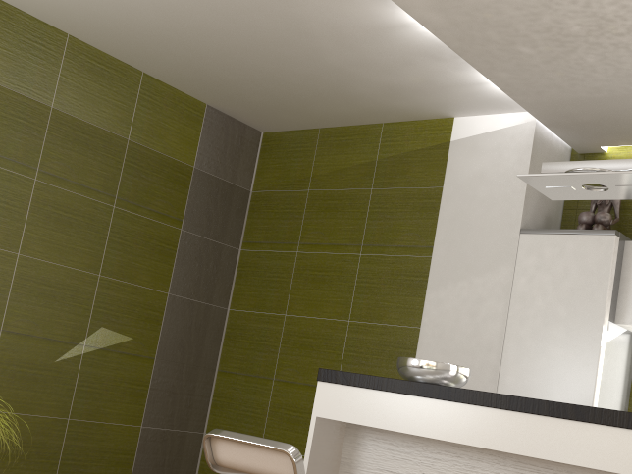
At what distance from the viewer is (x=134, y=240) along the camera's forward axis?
17.5ft

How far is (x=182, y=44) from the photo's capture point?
4811mm

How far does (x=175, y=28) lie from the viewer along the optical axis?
4616 mm

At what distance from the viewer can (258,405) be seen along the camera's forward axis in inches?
217

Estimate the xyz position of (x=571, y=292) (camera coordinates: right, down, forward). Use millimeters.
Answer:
(1299, 283, 4348)

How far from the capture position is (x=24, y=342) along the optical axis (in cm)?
478

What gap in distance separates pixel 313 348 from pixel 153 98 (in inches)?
71.3

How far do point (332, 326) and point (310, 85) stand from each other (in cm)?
143

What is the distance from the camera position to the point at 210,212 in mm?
5777

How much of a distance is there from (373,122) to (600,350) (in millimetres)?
2089

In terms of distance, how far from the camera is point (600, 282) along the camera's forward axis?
4.26 m

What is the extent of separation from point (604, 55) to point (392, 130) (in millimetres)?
1822

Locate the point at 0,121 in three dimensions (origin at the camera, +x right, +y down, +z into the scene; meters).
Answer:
(-1.64, -0.60, 4.69)

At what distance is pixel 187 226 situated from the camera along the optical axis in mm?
5636

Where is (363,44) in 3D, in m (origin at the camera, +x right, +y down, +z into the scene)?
(0.24, -0.95, 4.34)

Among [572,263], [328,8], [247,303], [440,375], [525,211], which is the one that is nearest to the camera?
[440,375]

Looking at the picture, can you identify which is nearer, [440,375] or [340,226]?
[440,375]

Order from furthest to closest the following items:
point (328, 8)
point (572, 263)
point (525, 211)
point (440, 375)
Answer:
1. point (525, 211)
2. point (572, 263)
3. point (328, 8)
4. point (440, 375)

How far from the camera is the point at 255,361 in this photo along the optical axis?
18.5 feet

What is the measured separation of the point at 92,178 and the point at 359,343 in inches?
71.5

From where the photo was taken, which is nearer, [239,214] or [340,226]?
[340,226]

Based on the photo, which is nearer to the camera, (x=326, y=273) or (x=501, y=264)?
(x=501, y=264)

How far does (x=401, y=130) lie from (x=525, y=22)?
1793 millimetres
